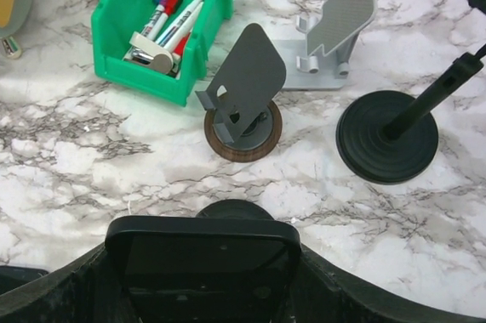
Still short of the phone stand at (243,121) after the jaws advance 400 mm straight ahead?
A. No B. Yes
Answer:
A
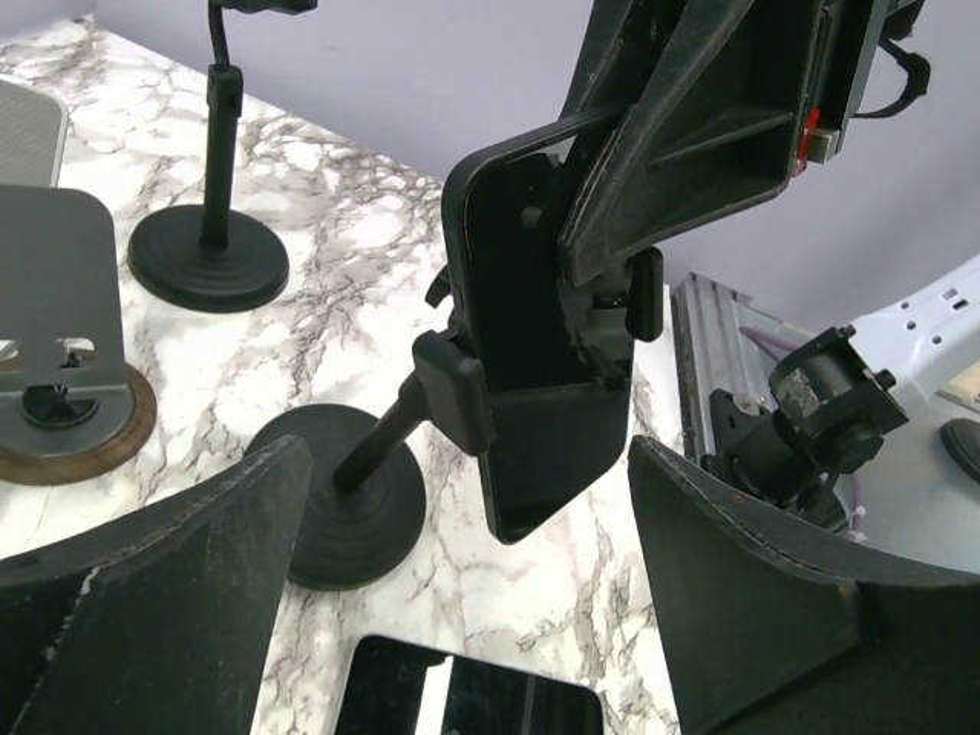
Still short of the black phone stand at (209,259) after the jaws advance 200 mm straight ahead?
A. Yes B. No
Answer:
A
